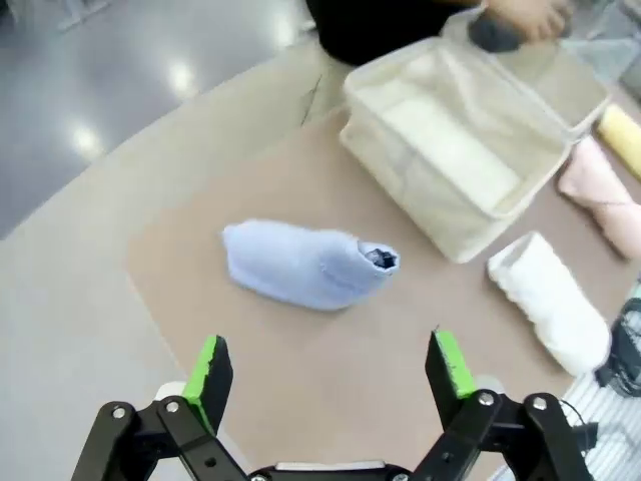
Depth comparison between the spot at <159, 424> and the spot at <381, 326>: which is farther? Answer in JSON.
=> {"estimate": "spot at <381, 326>"}
In this image, is the spot at <121, 156> over 400 centimetres away from the camera? Answer in JSON.
=> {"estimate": false}
The spot at <295, 38> is how far from the camera? Give it in cm. Answer in JSON.
=> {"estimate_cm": 186.6}
Depth difference? the spot at <205, 264> vs. the spot at <235, 428>. Give it in cm. Answer in JSON.
=> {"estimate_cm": 7.0}
Range to the spot at <458, 145>? Give it in cm. Answer in JSON.
=> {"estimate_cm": 55.4}
How distant is the spot at <381, 326> from the spot at <295, 38>? Give it in cm. Answer in JSON.
=> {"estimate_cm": 192.4}
